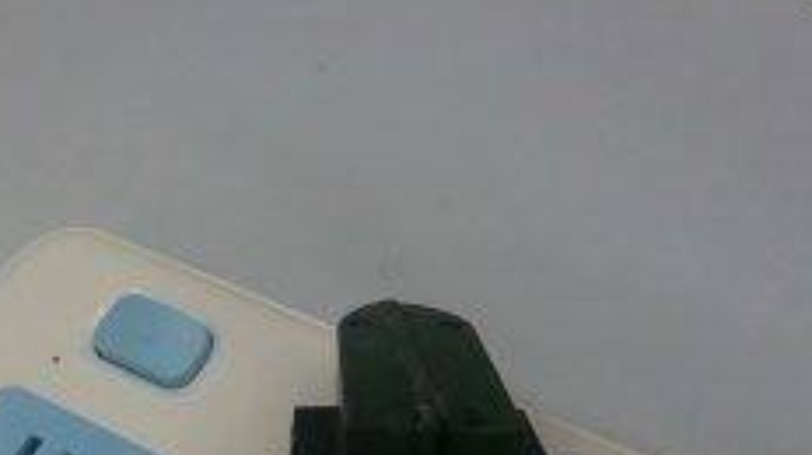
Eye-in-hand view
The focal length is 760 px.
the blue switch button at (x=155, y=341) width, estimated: 1.1 cm
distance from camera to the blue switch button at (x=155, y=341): 11.8 cm
